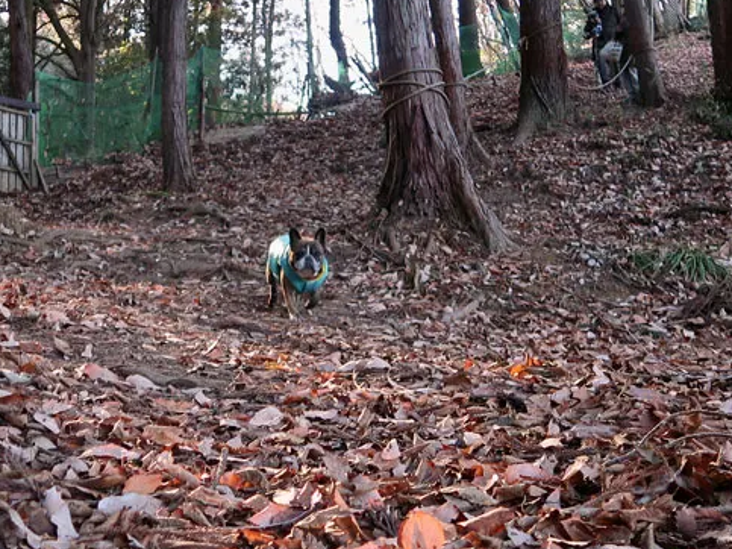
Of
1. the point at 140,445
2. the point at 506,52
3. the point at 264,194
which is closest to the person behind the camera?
the point at 140,445

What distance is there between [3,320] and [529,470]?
3.43 metres

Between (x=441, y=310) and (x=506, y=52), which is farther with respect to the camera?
(x=506, y=52)

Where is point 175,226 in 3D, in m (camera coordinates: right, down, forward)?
(-1.99, -0.50, 10.14)

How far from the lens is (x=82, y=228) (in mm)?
10175

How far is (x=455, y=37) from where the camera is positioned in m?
11.9

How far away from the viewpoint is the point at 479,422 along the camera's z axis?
13.4 ft

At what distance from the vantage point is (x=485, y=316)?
702 centimetres

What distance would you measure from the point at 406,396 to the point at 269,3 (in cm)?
3587

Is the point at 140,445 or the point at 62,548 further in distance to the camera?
the point at 140,445

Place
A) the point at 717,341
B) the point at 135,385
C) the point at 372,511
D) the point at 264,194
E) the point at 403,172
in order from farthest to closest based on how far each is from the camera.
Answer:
1. the point at 264,194
2. the point at 403,172
3. the point at 717,341
4. the point at 135,385
5. the point at 372,511

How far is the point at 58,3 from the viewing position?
28352 mm

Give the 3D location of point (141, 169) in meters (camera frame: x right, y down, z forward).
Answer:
(-3.33, -1.56, 14.39)

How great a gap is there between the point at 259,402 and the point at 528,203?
6.02 metres

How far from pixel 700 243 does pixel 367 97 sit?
39.5ft

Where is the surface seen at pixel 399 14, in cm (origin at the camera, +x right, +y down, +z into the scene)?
(28, -226, 856)

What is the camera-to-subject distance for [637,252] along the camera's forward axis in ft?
26.6

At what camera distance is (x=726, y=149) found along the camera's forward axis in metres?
10.9

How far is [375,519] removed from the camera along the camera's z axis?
2.92 metres

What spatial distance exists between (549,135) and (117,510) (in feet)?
32.9

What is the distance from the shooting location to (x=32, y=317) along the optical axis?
5.67 metres

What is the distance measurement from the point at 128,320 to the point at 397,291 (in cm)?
221

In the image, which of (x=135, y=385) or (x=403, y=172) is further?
(x=403, y=172)
